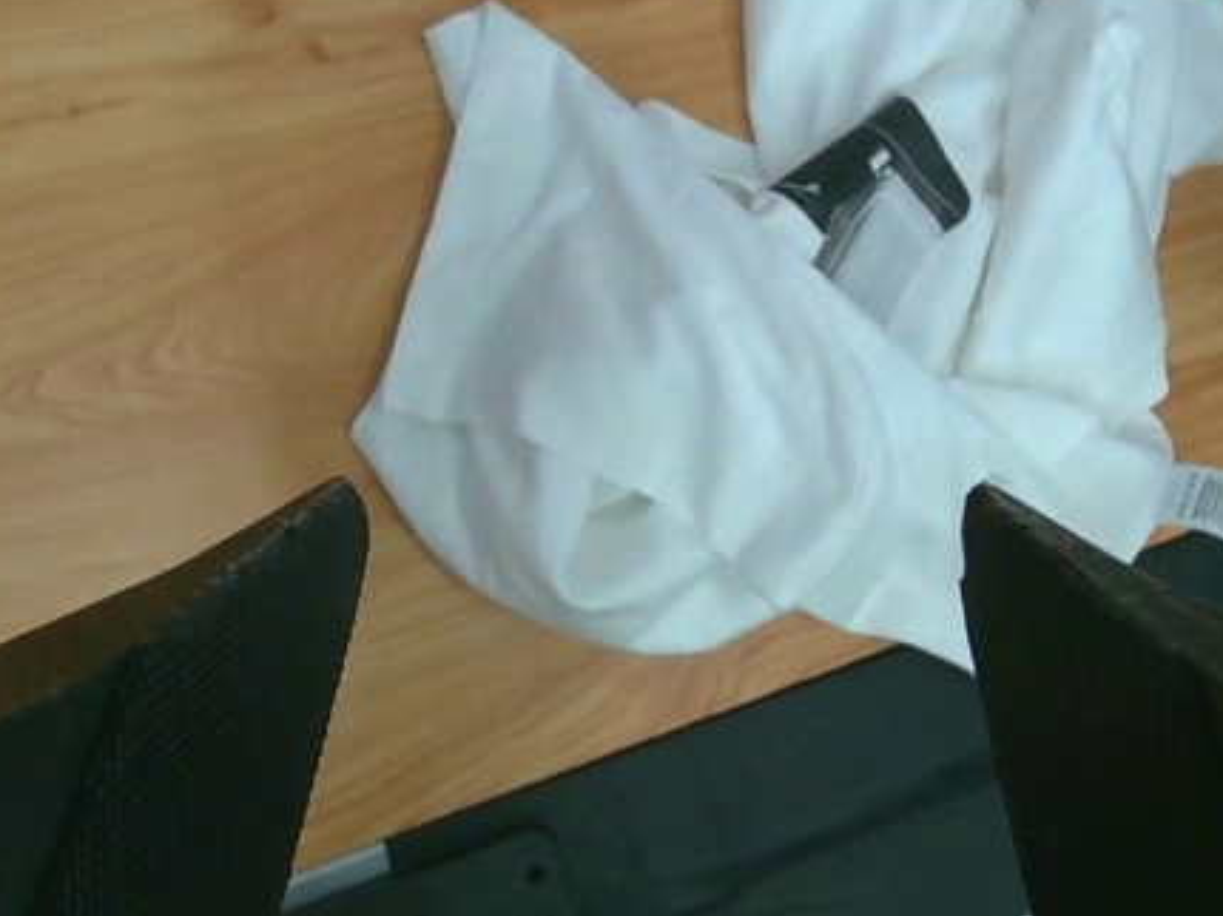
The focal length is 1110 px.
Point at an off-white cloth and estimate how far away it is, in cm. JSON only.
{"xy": [632, 416], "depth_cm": 34.7}
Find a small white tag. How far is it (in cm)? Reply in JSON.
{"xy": [1207, 502], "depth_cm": 41.8}
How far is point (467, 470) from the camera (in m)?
0.35
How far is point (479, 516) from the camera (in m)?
0.35
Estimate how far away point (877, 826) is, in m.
0.41
